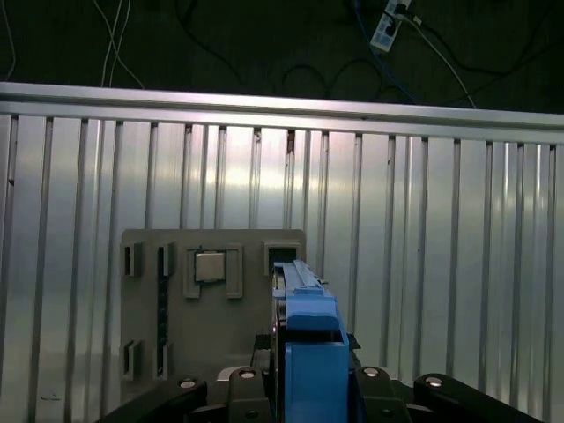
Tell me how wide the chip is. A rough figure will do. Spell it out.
Three centimetres
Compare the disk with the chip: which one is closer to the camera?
The disk
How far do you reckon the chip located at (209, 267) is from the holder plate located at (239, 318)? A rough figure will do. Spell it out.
Seven centimetres
